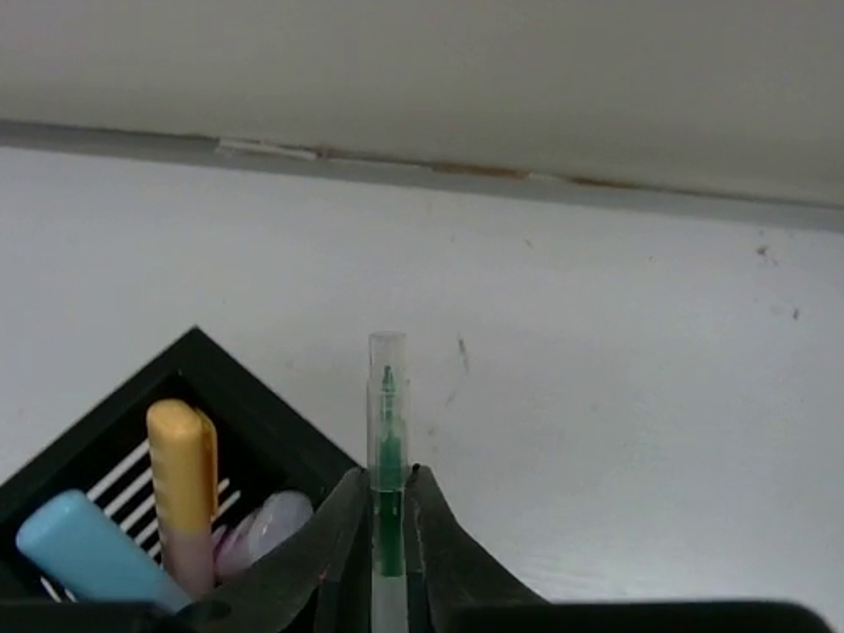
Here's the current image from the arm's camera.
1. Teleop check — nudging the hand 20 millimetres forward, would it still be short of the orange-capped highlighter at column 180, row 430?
Yes
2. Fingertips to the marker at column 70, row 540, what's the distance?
It measures 0.114 metres.
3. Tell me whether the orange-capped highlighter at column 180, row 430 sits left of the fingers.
Yes
